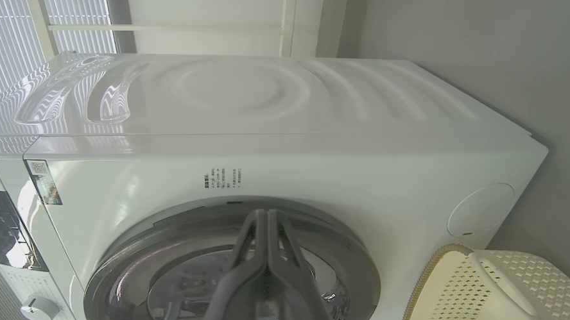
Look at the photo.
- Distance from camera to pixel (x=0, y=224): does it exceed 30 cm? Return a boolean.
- True
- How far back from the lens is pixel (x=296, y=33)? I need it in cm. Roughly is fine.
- The depth is 137 cm.
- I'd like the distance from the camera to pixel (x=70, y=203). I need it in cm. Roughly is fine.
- The depth is 39 cm.
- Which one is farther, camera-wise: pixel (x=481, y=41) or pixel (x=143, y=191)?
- Farther: pixel (x=481, y=41)
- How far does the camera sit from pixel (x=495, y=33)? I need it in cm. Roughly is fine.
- Depth: 61 cm.
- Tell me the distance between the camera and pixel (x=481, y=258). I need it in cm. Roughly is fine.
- Its depth is about 47 cm.
